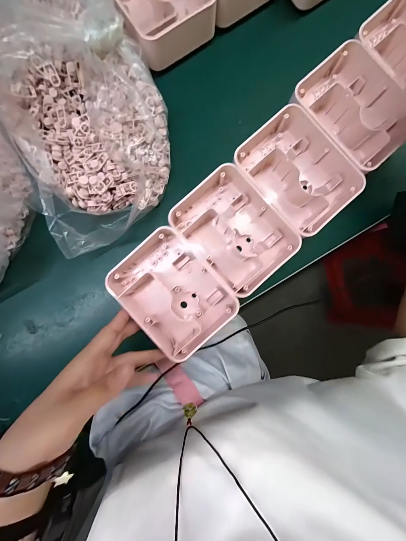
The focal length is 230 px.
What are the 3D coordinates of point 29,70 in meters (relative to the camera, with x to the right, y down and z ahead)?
(-0.201, -0.233, 0.264)

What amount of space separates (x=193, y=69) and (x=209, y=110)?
5.3cm

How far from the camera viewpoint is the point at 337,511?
0.152 m

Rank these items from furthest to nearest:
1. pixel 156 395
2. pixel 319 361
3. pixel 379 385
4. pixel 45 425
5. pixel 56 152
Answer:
pixel 319 361
pixel 156 395
pixel 56 152
pixel 379 385
pixel 45 425

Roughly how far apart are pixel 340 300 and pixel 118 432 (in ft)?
2.860

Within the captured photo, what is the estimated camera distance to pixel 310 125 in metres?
0.260

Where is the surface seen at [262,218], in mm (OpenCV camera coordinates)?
(74, -65, 284)

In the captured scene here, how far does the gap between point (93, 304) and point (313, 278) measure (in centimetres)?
85.3

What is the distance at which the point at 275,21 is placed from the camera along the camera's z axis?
0.972 ft

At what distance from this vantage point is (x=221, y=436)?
231mm

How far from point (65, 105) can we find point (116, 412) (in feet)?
1.525

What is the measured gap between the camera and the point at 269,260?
0.933ft

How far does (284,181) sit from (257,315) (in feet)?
2.230

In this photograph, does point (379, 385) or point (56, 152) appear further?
point (56, 152)

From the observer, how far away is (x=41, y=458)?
0.556 ft

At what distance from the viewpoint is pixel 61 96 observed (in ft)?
0.931

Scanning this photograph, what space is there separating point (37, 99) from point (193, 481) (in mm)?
442

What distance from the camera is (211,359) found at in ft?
1.324

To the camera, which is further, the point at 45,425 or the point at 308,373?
the point at 308,373

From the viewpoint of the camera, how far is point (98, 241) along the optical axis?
264mm

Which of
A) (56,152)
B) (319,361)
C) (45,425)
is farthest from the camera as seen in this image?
(319,361)

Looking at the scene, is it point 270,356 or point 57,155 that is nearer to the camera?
point 57,155

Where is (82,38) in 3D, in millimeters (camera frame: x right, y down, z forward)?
(-120, -232, 227)
